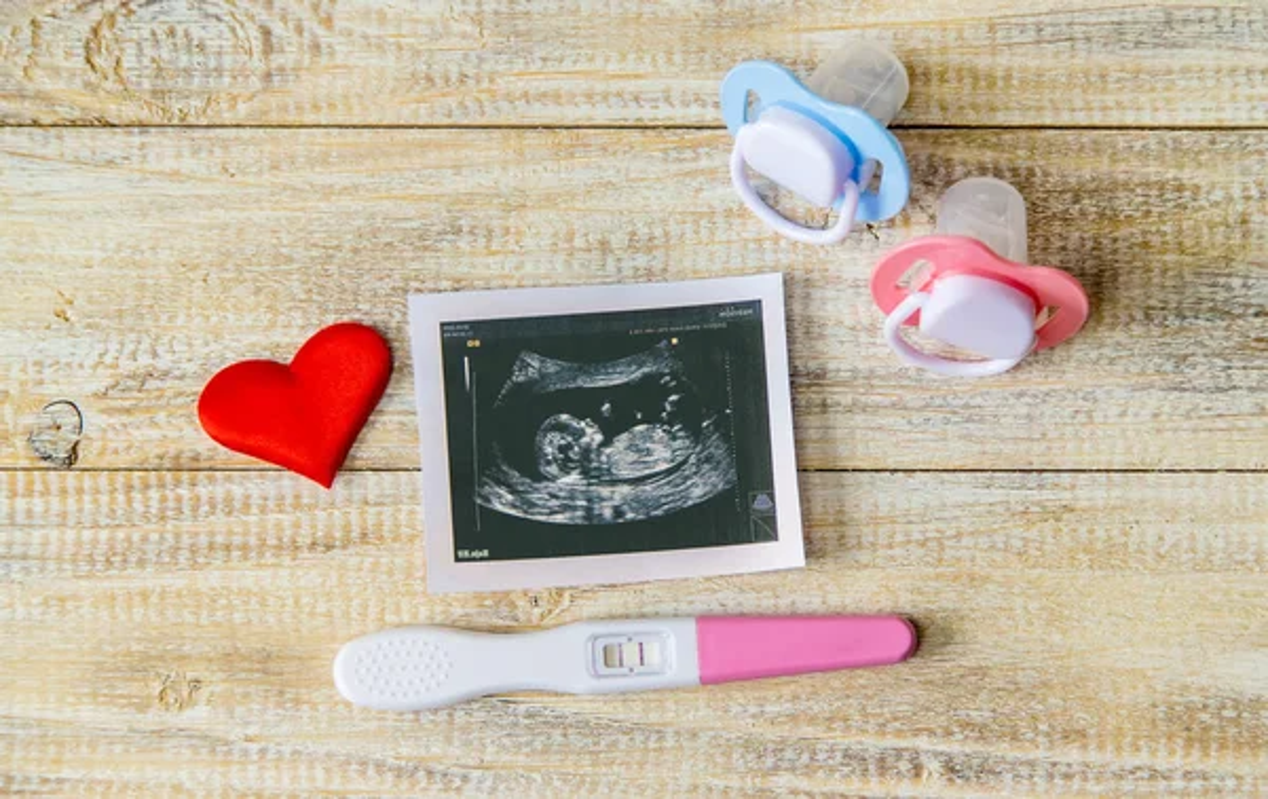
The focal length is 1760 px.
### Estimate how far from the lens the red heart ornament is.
38.1 centimetres.

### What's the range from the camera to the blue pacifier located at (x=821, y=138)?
35.6 centimetres.

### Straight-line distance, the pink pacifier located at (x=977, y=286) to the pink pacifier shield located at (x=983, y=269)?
0.5 centimetres.

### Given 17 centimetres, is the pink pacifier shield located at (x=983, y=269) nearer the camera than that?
Nope.

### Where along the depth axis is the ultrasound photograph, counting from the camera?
38.5 centimetres.

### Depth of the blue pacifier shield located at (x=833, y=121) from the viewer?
35.8 centimetres.

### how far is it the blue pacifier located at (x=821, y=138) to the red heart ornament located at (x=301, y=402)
12.5 centimetres.

